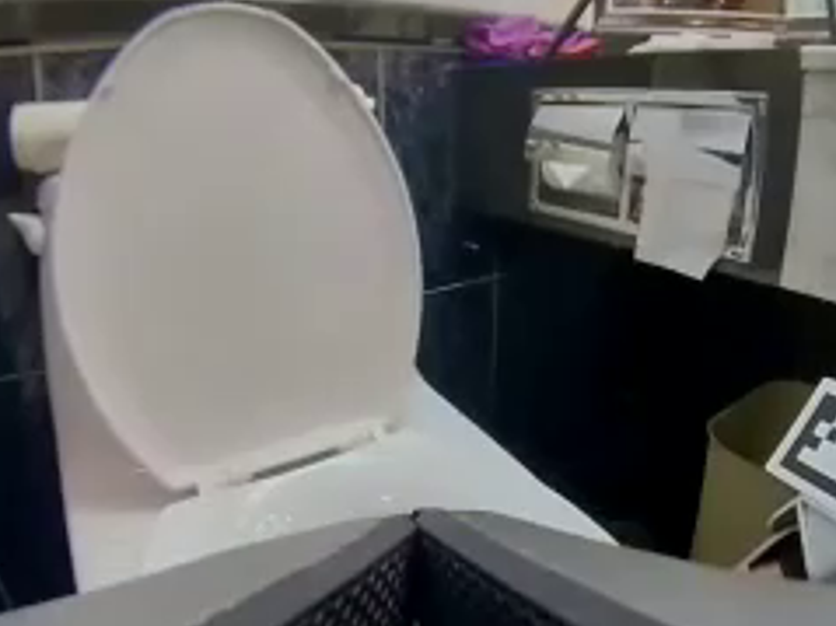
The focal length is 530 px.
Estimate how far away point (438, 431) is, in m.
0.556
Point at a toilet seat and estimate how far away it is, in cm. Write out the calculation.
Location: (232, 232)
Edges: (53, 297), (403, 185)
Size in the image = √((403 - 53)² + (297 - 185)²) = 367 px
Real size ≈ 35.0 cm
Distance from the camera = focal length · real size / size in the image = 530 · 35.0 / 367 = 50.5 cm
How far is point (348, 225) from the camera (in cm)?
53.5
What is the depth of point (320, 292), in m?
0.520
